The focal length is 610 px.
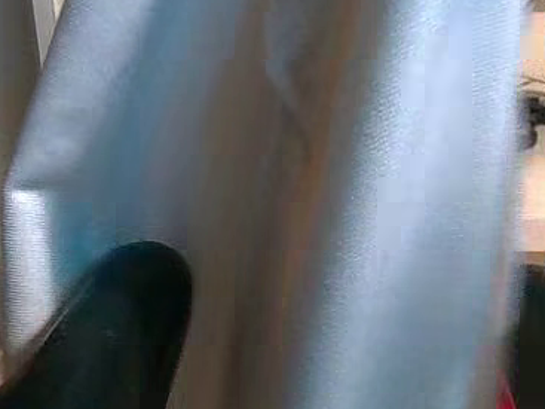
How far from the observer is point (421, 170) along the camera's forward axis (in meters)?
0.07

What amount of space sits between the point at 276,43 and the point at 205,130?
0.065 ft

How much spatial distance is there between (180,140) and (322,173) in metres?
0.04

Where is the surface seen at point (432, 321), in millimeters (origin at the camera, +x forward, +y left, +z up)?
(75, -20, -15)

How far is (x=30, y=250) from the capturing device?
92 millimetres

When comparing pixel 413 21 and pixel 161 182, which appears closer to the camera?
pixel 413 21

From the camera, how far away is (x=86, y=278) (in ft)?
0.30

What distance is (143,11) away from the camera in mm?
101

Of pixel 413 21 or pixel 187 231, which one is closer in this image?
pixel 413 21

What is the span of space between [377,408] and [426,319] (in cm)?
1.3

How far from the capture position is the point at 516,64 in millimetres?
77

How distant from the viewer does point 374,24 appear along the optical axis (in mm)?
75

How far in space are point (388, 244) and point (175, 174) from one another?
1.88 inches

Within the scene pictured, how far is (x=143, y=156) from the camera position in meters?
0.10

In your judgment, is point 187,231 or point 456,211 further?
point 187,231

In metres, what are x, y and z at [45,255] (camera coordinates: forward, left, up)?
(0.093, 0.035, -0.008)

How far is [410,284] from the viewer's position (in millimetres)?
75

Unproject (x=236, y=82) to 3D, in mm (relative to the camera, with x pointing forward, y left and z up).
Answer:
(106, 6, 21)

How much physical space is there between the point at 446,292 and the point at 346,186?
0.060 feet

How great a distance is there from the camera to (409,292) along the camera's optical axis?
0.07 metres

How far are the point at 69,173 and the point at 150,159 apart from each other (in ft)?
0.05
